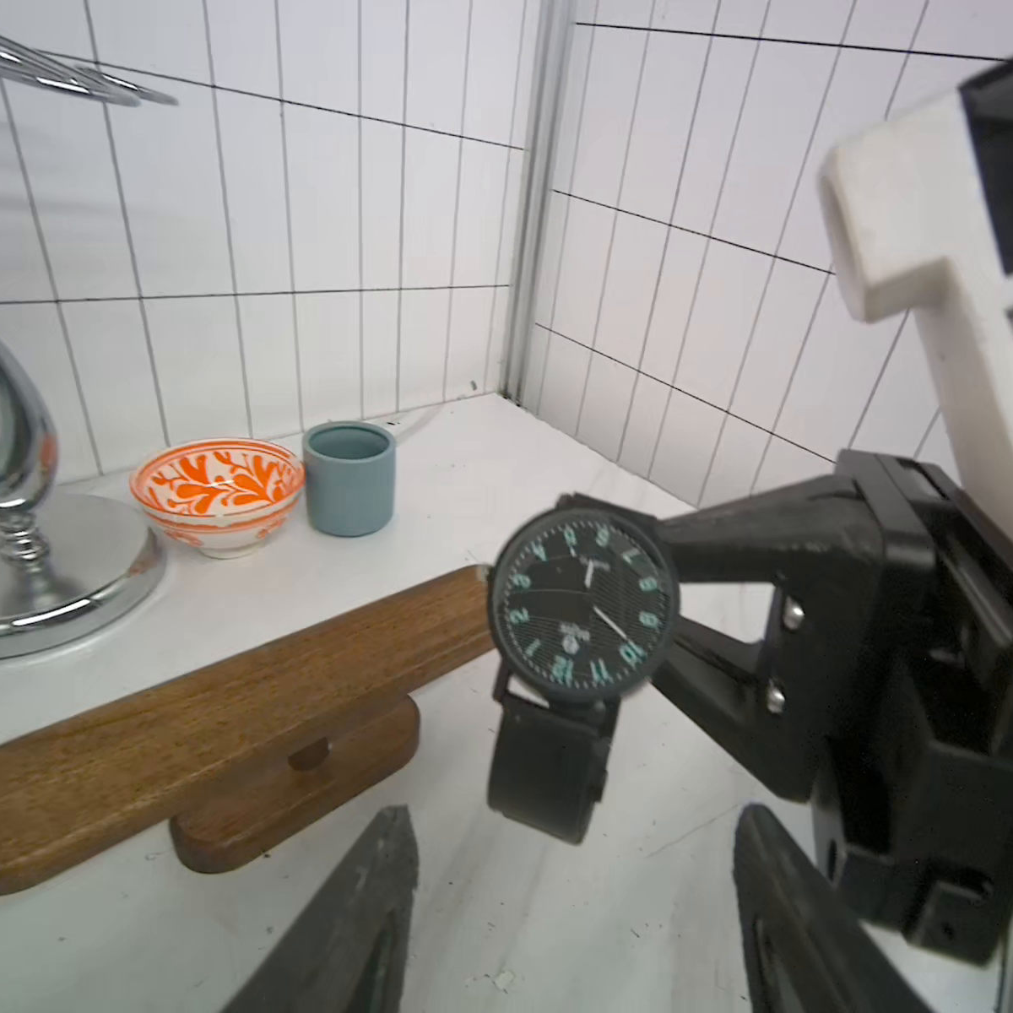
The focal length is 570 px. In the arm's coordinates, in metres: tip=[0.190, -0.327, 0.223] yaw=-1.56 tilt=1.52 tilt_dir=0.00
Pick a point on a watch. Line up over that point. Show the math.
Watch: pixel (585, 604)
Spot straight below the gripper: below the picture
Offset right in the picture ≈ 0.000 m
Offset up in the picture ≈ 0.030 m
Picture right, in the arm's axes = (cos(yaw), sin(yaw)) = (cos(-1.56), sin(-1.56)) = (0.011, -1.000)
Picture up, in the arm's axes = (-sin(yaw), cos(yaw)) = (1.000, 0.011)
Move = offset right × picture right + offset up × picture up = 0.000 × (0.011, -1.000) + 0.030 × (1.000, 0.011) = (0.030, 0.000) m
Goal = tip + move = (0.190, -0.327) + (0.030, 0.000) = (0.220, -0.327) m
Distance to move = √(0.030² + 0.000²) = 0.030 m
Already lined up (within 0.02 m)? 0.030 ≥ 0.02, so no
